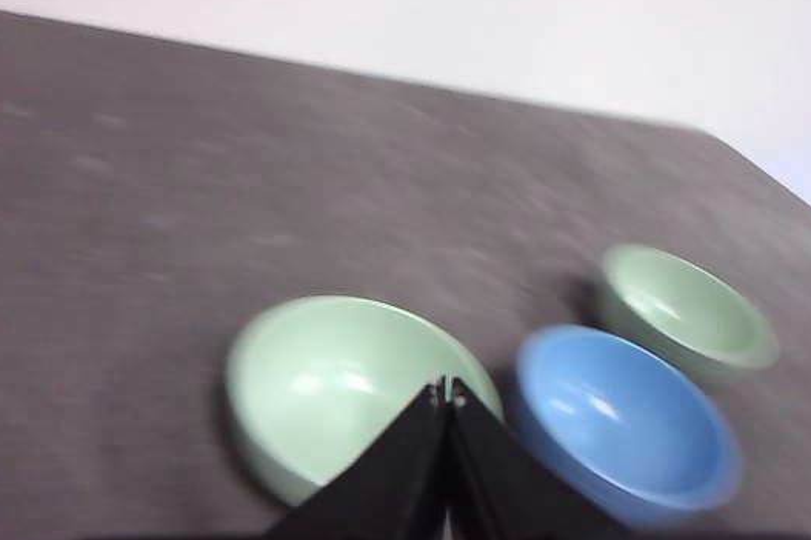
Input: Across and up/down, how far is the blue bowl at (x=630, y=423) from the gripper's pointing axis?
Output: right: 12.4 cm / down: 19.6 cm
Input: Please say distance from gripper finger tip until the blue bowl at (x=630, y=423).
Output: 37.0 cm
